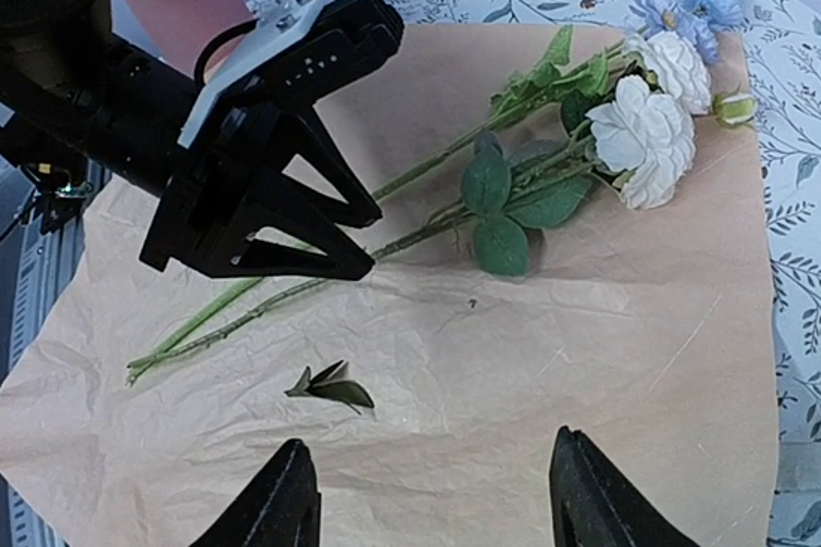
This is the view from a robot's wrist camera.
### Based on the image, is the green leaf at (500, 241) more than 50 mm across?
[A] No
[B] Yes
[A] No

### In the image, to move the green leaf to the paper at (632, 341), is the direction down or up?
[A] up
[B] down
[B] down

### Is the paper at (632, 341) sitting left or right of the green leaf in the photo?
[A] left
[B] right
[B] right

